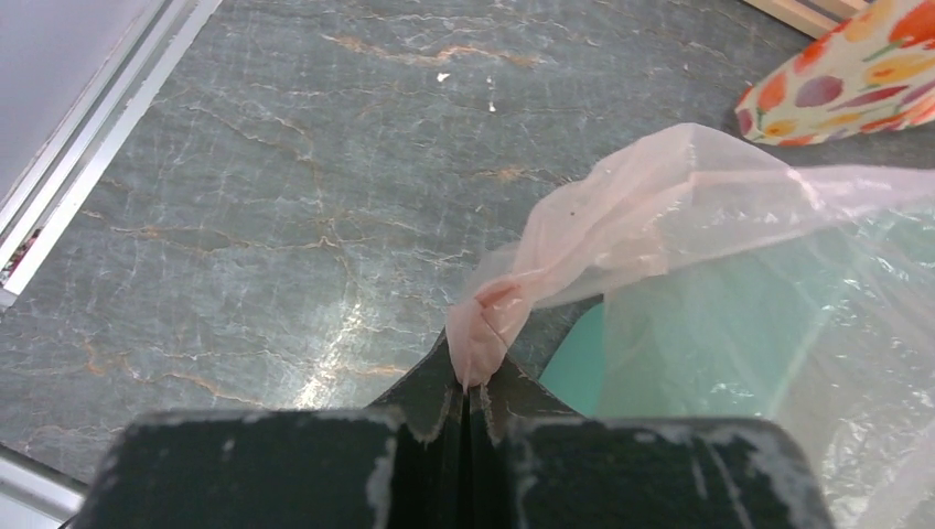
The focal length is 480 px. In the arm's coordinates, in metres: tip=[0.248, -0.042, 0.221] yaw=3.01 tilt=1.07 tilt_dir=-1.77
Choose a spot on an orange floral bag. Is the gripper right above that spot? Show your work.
Orange floral bag: pixel (851, 87)
Where the gripper would land: (436, 341)
Error right in the image ≈ 0.246 m
Error up in the image ≈ 0.151 m
Image right, in the arm's axes = (cos(yaw), sin(yaw)) = (cos(3.01), sin(3.01)) = (-0.991, 0.131)
Image up, in the arm's axes = (-sin(yaw), cos(yaw)) = (-0.131, -0.991)
Move = error right * image right + error up * image up = 0.246 * (-0.991, 0.131) + 0.151 * (-0.131, -0.991) = (-0.264, -0.117) m
New position = tip + move = (0.248, -0.042) + (-0.264, -0.117) = (-0.016, -0.159) m
Length of the move = sqrt((-0.264)^2 + (-0.117)^2) = 0.289 m
Lined up (within 0.02 m)? 0.289 >= 0.02, so no
